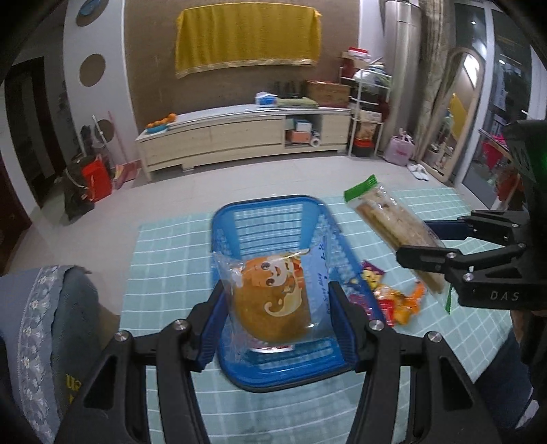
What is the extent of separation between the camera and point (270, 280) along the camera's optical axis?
4.09 inches

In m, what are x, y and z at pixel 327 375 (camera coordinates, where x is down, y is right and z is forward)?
(0.132, 0.046, 0.152)

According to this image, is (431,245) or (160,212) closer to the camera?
(431,245)

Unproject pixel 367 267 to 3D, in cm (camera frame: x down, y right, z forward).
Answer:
(7.5, 17.7, 37.9)

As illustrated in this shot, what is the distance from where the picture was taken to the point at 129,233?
1041mm

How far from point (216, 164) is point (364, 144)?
127.6 centimetres

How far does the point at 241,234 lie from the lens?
13.90 inches

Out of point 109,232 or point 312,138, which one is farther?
point 312,138

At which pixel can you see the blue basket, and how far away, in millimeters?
(273, 212), 340 millimeters

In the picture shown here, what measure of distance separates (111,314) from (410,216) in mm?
826

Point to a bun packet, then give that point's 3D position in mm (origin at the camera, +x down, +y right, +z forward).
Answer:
(273, 300), at (36, -1, 101)

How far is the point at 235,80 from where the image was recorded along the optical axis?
137.6 centimetres

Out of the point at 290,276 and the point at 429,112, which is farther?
the point at 429,112

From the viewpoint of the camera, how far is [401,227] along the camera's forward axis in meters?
0.151

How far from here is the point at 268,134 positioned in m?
1.457

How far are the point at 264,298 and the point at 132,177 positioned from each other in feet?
6.342

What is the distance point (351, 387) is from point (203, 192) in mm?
1316

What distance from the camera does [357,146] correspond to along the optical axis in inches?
64.51

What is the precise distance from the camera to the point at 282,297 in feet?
0.332
